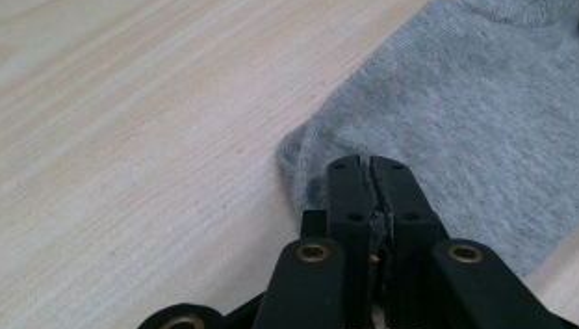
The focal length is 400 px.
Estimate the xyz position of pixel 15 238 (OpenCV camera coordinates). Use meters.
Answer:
(-0.076, 0.021, 0.120)

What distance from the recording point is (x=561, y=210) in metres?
0.10

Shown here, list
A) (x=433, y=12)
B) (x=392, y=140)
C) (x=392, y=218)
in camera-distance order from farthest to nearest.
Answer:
(x=433, y=12) → (x=392, y=140) → (x=392, y=218)

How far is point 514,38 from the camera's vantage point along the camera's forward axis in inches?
5.46

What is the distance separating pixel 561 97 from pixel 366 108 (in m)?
0.07

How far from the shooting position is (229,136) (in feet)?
0.44

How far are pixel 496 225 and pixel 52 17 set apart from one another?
169mm

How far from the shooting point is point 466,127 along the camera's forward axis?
11.7 cm

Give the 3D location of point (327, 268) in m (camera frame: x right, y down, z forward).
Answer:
(0.006, 0.017, 0.066)

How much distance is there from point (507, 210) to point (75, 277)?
116mm

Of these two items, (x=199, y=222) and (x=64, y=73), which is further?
(x=64, y=73)

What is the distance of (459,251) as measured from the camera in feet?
0.23

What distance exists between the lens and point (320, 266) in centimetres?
6.7

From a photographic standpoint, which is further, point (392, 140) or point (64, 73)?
point (64, 73)

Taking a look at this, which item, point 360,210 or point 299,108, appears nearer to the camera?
point 360,210

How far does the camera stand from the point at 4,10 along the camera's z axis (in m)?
0.16

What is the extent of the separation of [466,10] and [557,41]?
0.04 meters

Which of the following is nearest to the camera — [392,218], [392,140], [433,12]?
[392,218]

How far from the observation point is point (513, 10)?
0.14 metres

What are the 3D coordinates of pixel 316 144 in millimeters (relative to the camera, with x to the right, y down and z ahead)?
(8, -6, 112)

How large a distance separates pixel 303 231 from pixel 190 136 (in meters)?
0.06

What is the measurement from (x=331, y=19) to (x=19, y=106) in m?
0.11

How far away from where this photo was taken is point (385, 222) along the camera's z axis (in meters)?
0.08
